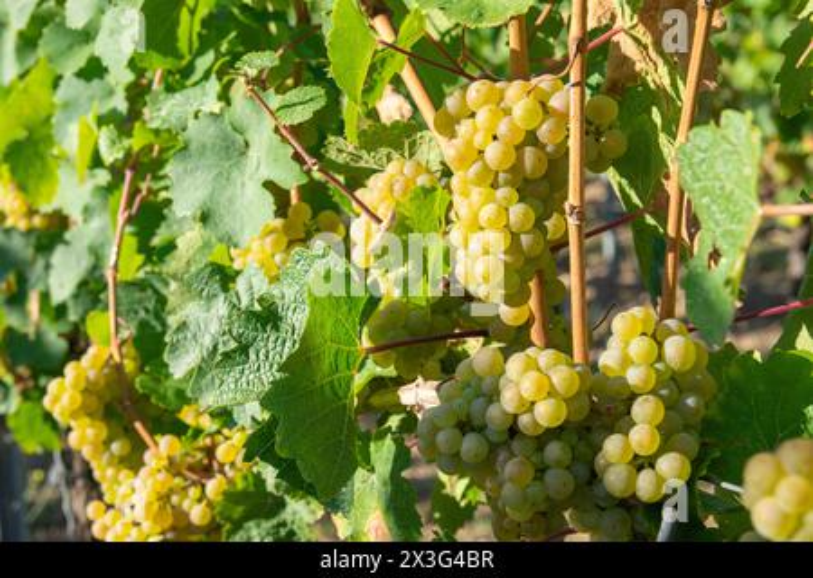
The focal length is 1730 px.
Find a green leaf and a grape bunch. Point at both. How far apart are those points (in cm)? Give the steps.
Green leaf: pixel (322, 383), depth ≈ 87.8 cm
Grape bunch: pixel (508, 185), depth ≈ 84.3 cm
Offset in the image plane ≈ 13.5 cm
Depth offset = 87.8 - 84.3 = 3.5 cm
Straight-line distance = sqrt(offset in the image plane^2 + depth offset^2) = sqrt(13.5^2 + 3.5^2) = 13.9 cm
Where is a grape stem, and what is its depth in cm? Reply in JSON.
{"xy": [309, 158], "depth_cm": 98.6}
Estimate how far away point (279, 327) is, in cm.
89.9
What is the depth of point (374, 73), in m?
0.916
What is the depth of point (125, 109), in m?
1.302
